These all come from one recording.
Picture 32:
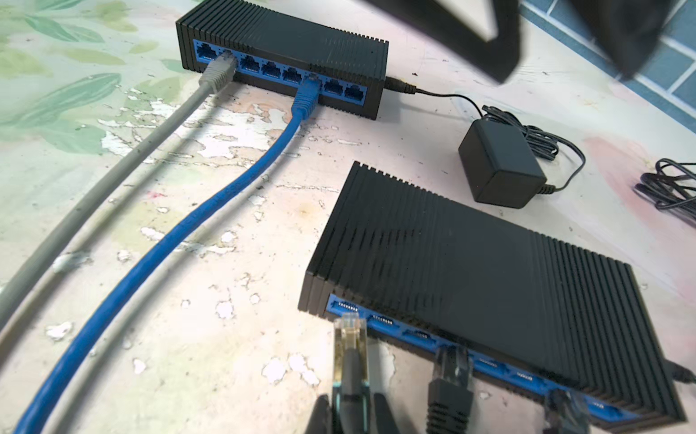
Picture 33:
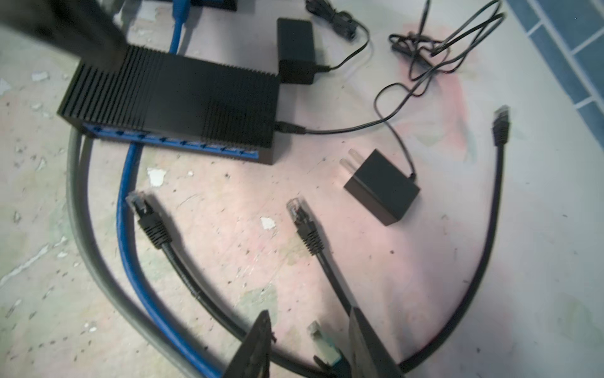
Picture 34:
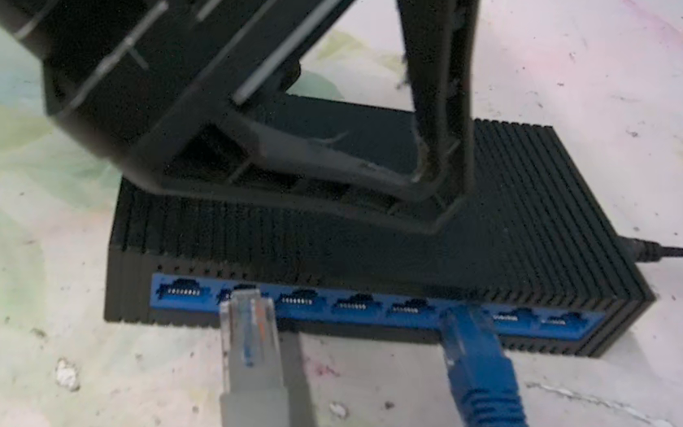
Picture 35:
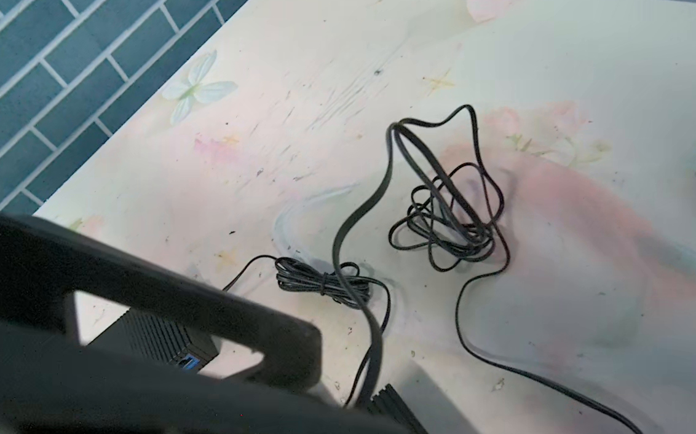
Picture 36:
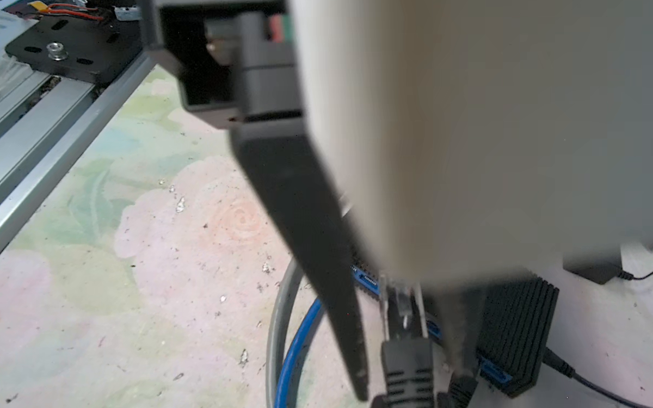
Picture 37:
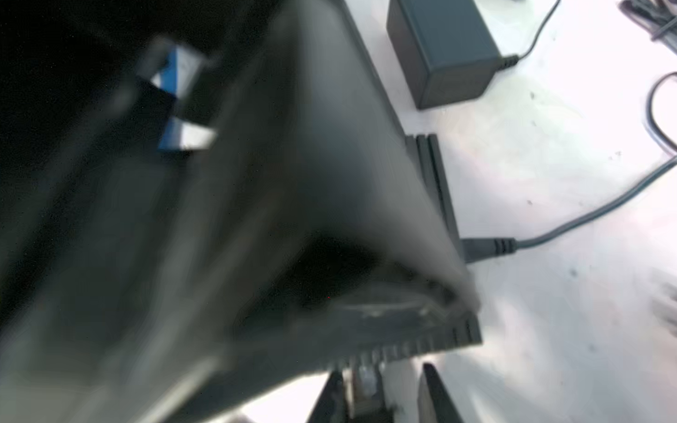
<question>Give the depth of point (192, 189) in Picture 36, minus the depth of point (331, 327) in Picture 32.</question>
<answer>154 mm.</answer>
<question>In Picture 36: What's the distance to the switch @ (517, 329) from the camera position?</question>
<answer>197 mm.</answer>
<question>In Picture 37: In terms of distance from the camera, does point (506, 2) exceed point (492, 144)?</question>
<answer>Yes.</answer>
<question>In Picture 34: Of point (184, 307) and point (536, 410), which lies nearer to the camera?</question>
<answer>Point (184, 307).</answer>
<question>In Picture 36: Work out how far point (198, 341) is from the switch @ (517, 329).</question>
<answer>178 mm.</answer>
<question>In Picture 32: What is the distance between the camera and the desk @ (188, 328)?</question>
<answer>113 mm.</answer>
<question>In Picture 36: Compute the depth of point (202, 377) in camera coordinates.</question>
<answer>208 mm.</answer>
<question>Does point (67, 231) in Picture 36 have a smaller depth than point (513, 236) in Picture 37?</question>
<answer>No.</answer>
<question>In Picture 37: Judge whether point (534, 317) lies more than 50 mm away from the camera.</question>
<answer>Yes.</answer>
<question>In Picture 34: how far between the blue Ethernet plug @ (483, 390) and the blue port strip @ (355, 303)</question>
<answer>34 mm.</answer>
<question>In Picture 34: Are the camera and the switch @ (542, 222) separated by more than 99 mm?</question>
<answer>Yes.</answer>
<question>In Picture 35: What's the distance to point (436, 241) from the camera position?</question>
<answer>274 mm.</answer>
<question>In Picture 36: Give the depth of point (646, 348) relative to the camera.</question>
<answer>220 mm.</answer>
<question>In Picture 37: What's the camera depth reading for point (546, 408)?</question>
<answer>102 mm.</answer>
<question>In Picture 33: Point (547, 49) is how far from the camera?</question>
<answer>311 mm.</answer>
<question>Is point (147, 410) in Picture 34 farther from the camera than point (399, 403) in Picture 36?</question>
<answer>Yes.</answer>
